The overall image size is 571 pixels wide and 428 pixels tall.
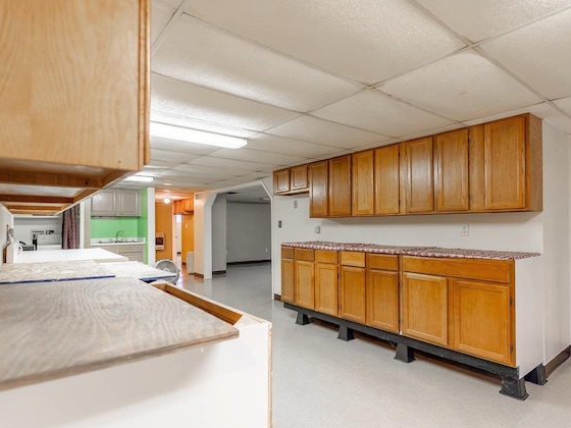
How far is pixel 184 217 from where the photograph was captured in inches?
421

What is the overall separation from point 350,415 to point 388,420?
258 millimetres

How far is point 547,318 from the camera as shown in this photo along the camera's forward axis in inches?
122

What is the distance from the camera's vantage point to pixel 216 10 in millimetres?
1512

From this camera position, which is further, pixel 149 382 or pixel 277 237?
pixel 277 237

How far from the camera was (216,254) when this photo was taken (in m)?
8.95

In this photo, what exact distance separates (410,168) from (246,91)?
2132 millimetres

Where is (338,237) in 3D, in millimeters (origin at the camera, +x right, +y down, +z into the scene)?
(765, 356, 4976)

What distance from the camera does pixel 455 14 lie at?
1576 millimetres

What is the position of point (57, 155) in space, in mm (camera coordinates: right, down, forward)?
(-450, -115, 650)

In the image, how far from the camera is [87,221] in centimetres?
615

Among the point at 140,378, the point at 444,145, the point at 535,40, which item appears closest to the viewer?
the point at 140,378

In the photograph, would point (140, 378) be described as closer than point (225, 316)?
Yes

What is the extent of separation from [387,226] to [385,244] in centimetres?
22

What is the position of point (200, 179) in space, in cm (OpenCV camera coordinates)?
(-166, -66, 649)

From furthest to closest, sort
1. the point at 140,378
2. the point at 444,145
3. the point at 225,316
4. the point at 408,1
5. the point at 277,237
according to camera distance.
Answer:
the point at 277,237 → the point at 444,145 → the point at 408,1 → the point at 225,316 → the point at 140,378

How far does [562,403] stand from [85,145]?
3.48 m

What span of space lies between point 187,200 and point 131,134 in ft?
32.0

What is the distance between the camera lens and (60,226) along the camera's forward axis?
19.7 ft

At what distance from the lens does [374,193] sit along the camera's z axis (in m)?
4.03

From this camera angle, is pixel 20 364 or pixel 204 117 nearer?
pixel 20 364

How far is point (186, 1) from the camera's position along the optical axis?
145 cm

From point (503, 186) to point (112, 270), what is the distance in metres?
3.17
